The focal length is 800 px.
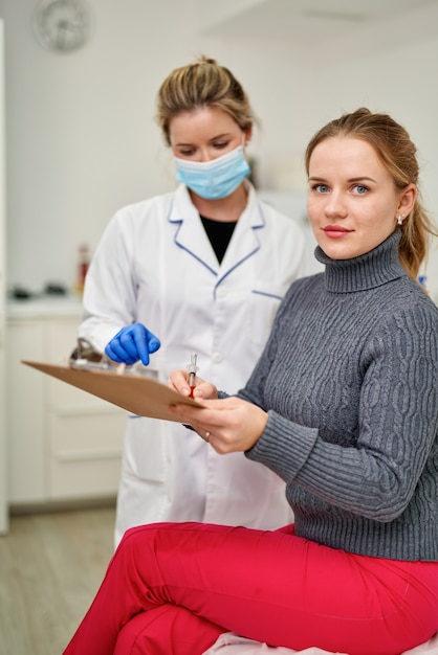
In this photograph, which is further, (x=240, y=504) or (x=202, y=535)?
(x=240, y=504)

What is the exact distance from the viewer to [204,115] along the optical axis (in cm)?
179

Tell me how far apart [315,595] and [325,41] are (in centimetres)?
320

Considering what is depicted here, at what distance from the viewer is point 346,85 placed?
366 cm

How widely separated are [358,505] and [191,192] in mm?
1048

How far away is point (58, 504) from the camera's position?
11.2 feet

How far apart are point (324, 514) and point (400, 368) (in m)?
0.30

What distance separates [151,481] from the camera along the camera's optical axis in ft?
6.07

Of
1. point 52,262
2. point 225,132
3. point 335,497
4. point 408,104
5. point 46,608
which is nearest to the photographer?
point 335,497

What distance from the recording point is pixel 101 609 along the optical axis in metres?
1.31

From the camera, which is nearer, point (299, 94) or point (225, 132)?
point (225, 132)

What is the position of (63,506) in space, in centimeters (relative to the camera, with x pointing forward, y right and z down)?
(344, -67, 77)

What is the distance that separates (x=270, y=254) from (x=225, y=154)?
267 millimetres

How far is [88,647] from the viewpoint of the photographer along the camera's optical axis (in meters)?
1.31

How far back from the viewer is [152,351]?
1.54 metres

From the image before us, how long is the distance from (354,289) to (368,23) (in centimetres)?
241

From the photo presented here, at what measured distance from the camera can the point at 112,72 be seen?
12.0 ft

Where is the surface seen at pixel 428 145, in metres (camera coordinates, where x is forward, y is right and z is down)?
(2.99, 0.78, -0.68)

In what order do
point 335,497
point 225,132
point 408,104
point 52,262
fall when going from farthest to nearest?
point 52,262
point 408,104
point 225,132
point 335,497

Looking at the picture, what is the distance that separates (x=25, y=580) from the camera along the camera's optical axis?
2719mm

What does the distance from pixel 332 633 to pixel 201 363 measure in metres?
0.77

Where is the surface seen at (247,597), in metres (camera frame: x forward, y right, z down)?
(1.23, 0.04, 0.41)
